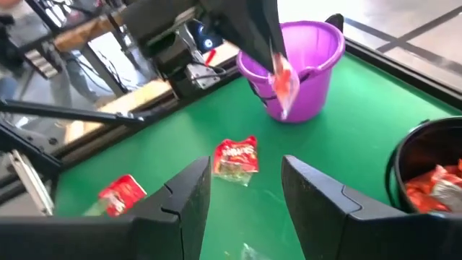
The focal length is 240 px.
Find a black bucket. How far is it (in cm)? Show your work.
Position in the image: (429, 148)
Endpoints: (390, 200), (456, 117)
Span in the image = sqrt((456 - 390)^2 + (200 - 117)^2) = 106 px
Actual span: about 10.9 cm
Depth = focal length * actual span / span in the image = 240 * 10.9 / 106 = 24.7 cm
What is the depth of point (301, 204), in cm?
8.5
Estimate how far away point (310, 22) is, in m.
0.403
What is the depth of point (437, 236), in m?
0.037
